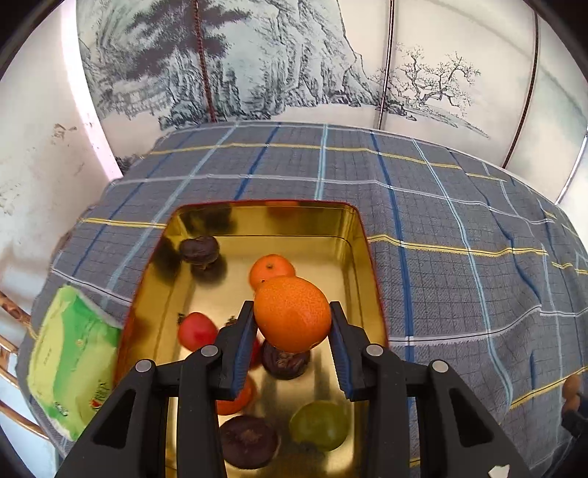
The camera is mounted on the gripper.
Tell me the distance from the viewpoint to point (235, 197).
0.285 meters
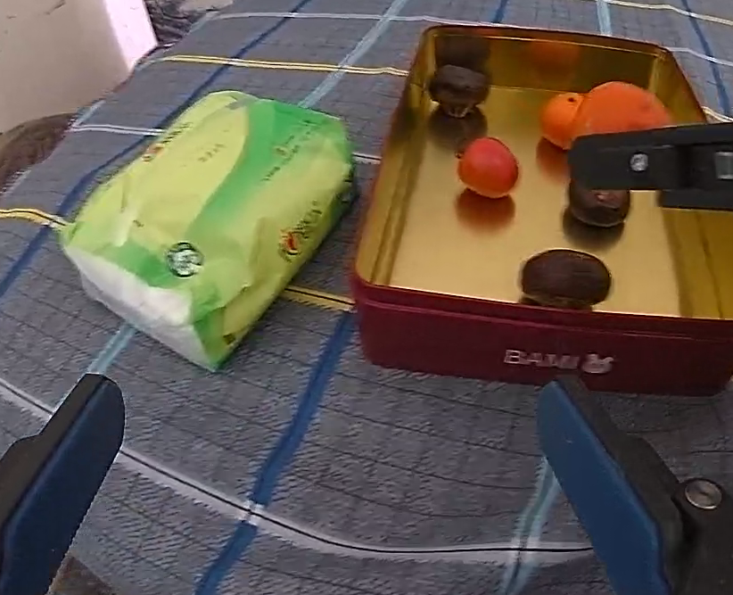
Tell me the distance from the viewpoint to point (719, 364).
0.190 meters
